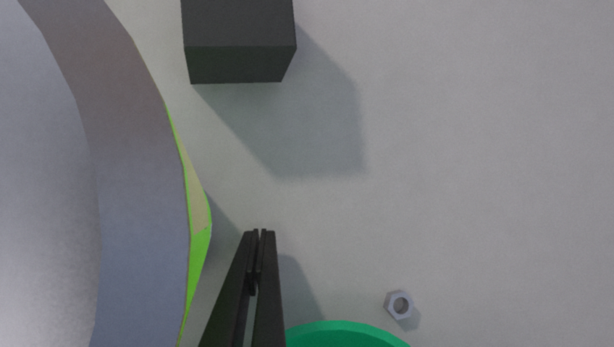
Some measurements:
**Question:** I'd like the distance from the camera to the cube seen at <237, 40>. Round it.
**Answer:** 5 in

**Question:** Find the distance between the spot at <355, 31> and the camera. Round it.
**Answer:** 7 in

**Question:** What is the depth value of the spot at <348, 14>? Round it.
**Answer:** 7 in

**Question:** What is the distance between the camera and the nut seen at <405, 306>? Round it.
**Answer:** 6 in

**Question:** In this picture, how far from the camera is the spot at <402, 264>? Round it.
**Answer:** 7 in

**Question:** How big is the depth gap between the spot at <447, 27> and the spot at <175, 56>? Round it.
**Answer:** 1 in

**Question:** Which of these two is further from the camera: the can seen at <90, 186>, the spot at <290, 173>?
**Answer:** The spot at <290, 173>

